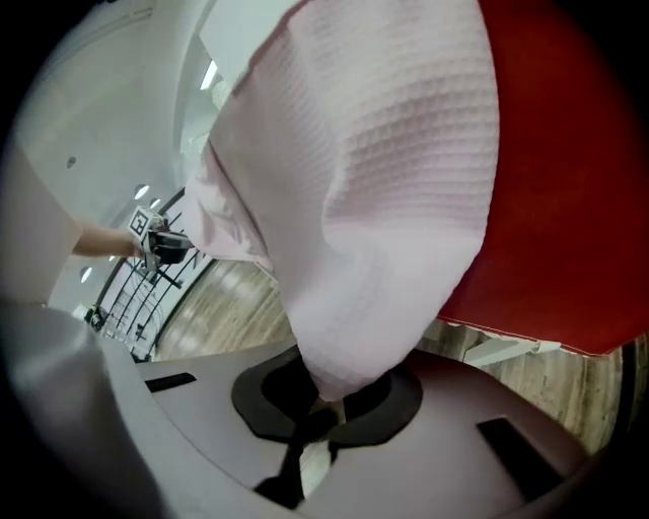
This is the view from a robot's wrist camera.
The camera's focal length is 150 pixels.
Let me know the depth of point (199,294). 143.4 centimeters
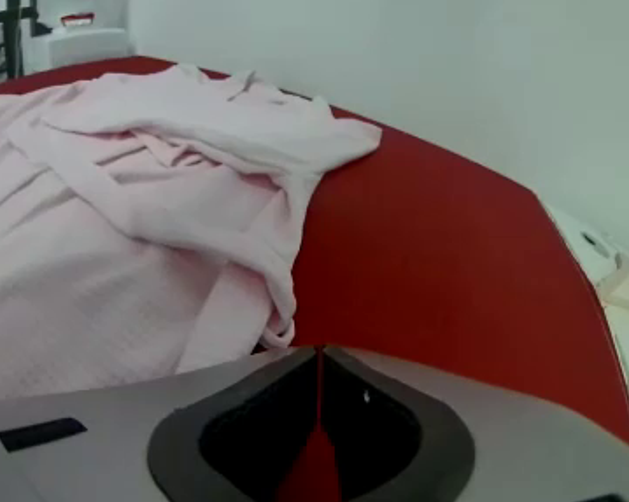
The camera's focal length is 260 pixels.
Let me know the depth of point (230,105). 34.9 centimeters
